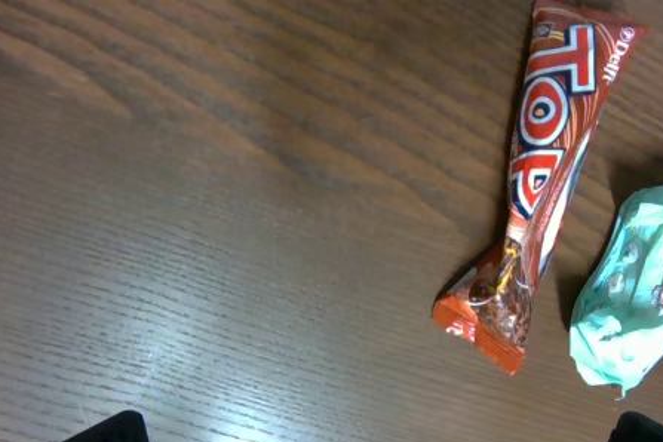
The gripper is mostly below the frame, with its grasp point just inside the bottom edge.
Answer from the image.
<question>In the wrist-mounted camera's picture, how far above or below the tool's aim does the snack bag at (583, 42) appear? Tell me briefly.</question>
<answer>Target offset 6.9 centimeters up.</answer>
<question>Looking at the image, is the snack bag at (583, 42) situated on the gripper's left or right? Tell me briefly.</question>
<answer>Right, that's it.</answer>
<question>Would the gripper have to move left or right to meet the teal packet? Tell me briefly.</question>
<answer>right</answer>
